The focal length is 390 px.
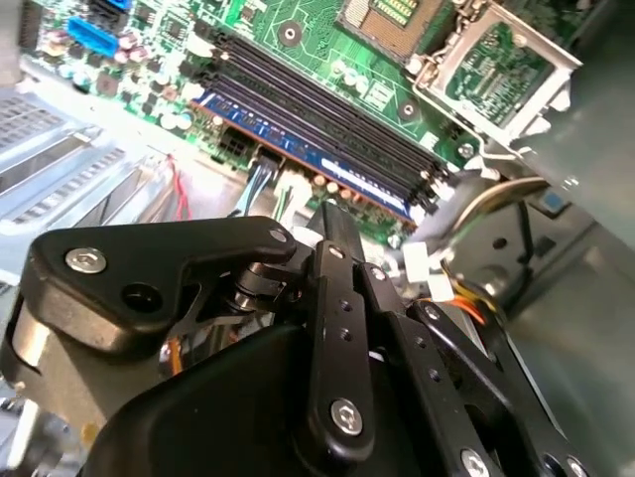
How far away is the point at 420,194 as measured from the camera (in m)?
0.231

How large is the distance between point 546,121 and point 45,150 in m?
0.247

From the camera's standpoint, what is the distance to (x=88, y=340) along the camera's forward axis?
6.4 cm

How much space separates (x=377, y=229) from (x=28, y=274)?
214mm

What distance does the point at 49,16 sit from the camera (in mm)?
195

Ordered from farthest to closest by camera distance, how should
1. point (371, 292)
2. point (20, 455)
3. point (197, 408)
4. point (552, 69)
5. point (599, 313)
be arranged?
point (599, 313) > point (552, 69) > point (20, 455) > point (371, 292) > point (197, 408)

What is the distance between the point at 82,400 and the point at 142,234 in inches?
1.36

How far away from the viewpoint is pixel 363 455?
59 mm

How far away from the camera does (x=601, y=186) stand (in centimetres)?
15.4

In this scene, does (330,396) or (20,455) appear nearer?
(330,396)

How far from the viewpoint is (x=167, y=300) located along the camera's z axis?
7.1 cm

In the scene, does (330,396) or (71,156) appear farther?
(71,156)

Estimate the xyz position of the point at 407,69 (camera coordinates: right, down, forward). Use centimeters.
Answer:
(4.8, -8.9, 20.6)

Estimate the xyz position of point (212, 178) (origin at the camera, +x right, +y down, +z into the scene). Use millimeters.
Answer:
(-67, -38, 253)

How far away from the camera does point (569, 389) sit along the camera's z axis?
8.85 inches

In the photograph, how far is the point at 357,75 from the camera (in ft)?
0.686

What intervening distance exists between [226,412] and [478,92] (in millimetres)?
212

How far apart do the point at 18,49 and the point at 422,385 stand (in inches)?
9.98

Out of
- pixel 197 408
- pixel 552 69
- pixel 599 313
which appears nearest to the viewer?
pixel 197 408

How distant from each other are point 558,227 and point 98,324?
0.288 metres

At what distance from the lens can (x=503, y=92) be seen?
0.698 ft

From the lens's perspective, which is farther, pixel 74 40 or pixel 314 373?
pixel 74 40

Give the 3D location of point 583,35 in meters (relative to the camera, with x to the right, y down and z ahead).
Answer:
(0.136, -0.103, 0.198)
